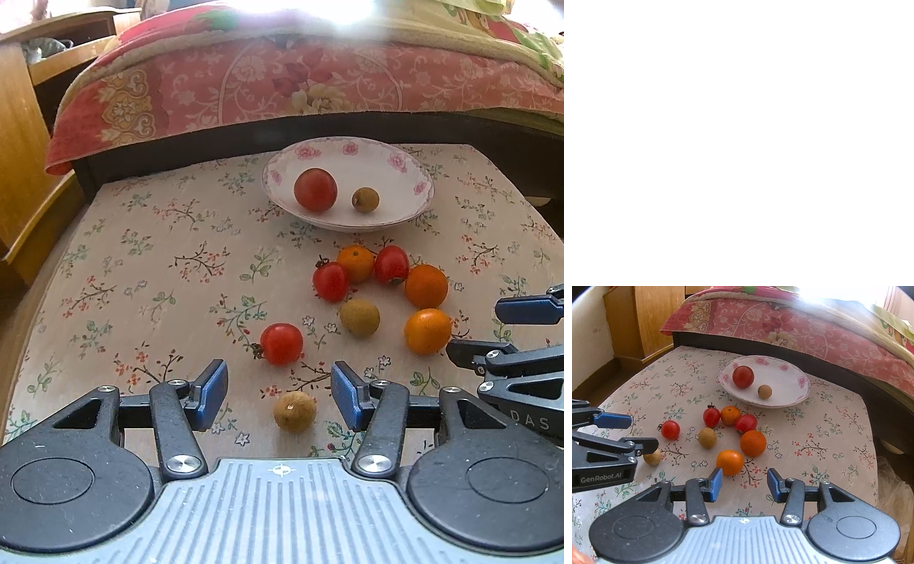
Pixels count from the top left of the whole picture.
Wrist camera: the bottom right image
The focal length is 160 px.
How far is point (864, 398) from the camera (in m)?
0.331
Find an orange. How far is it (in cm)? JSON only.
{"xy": [730, 462], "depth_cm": 18.4}
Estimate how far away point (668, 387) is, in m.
0.302
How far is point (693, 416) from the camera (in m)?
0.257
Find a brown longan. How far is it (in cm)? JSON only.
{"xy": [765, 392], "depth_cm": 27.7}
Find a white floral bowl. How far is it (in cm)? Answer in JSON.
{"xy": [790, 371], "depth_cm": 32.7}
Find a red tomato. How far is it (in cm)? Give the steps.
Pixel: (743, 376)
Opposite edges: (733, 382), (753, 372)
Size in pixels = √((753 − 733)² + (382 − 372)²) = 22 px
Real size ≈ 4.1 cm
Depth = focal length × real size / size in pixels = 160 × 4.1 / 22 = 29.8 cm
